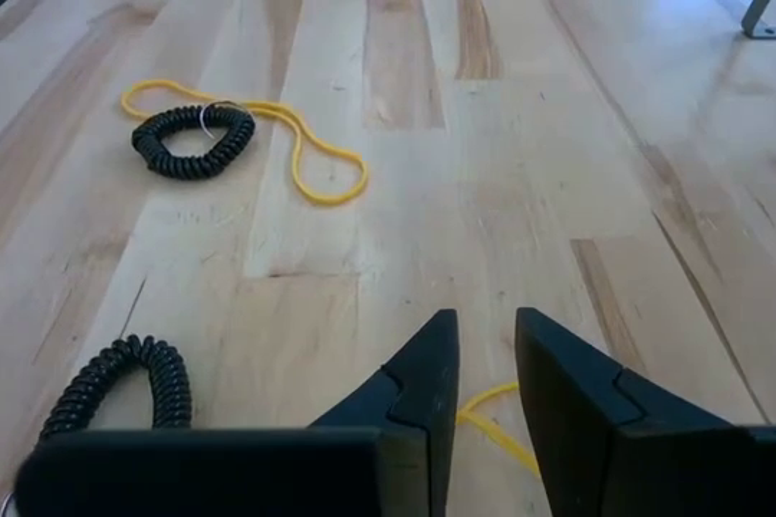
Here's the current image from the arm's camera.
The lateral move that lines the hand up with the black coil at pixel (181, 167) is 13cm left.
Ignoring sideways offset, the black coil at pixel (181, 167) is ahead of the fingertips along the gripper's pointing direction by 11cm.
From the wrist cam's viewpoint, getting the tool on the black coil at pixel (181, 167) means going up.
